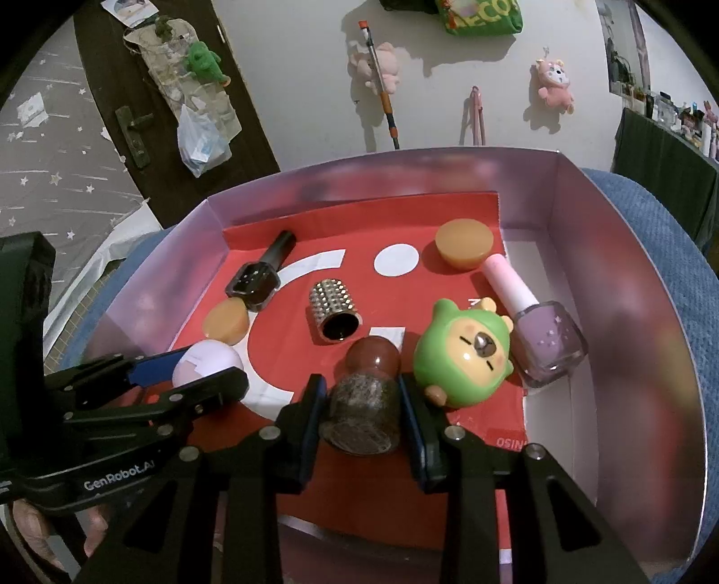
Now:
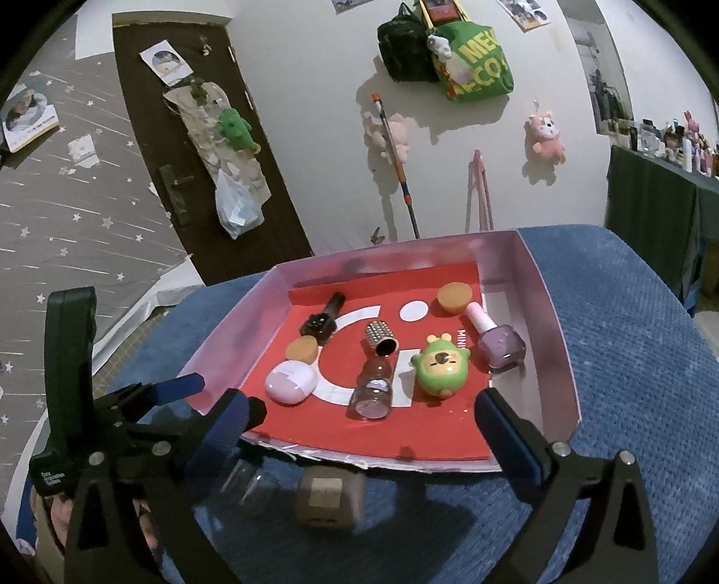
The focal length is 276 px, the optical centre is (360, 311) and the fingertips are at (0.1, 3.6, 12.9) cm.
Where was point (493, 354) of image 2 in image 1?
[536, 355]
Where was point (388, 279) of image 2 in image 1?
[359, 210]
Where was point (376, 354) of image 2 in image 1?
[323, 335]
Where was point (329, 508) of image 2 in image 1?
out of view
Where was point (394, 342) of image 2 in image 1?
[354, 317]
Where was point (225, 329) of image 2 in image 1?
[137, 291]
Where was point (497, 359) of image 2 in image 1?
[542, 365]
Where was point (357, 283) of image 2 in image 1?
[314, 216]
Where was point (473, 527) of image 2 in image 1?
out of view
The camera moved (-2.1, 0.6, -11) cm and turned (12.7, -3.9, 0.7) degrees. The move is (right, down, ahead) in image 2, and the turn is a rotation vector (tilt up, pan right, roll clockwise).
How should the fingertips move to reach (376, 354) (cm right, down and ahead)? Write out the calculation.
In image 1: (323, 335)
Lens distortion: small
With the camera's turn undone = (323, 335) rotated by (-12.7, 3.9, -0.7) degrees = (342, 399)
Disparity in y = 399 - 354 = 45 px
Pixels from centre = 399 - 311 = 88 px
Depth = (focal length * move down - pixels from centre * move ahead) / disparity = (276 * 0.6 - 88 * (-11)) / 45 = (165.6 - (-968)) / 45 = 1133.6 / 45 = 25.2 cm
Right of the camera = (x - centre x) * depth / focal length = (376 - 360) * 25.2 / 276 = 1.5 cm
Down from the camera = (y - centre y) * depth / focal length = (354 - 311) * 25.2 / 276 = 3.9 cm
Offset = (right, down, depth) - fingertips = (1.5, 3.9, 25.2) - (0.1, 3.6, 12.9) = (1.4, 0.3, 12.3) cm
If I closed now, would that point be between the fingertips? no
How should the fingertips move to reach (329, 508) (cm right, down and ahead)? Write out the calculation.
In image 1: out of view, so can't triangulate
Depth by eye ~ 14.4 cm
Right of the camera ~ -2.0 cm
Down from the camera ~ 12.7 cm
Offset = (right, down, depth) - fingertips = (-2.0, 12.7, 14.4) - (0.1, 3.6, 12.9) = (-2.1, 9.1, 1.5) cm
If I closed now, would that point be between the fingertips? no
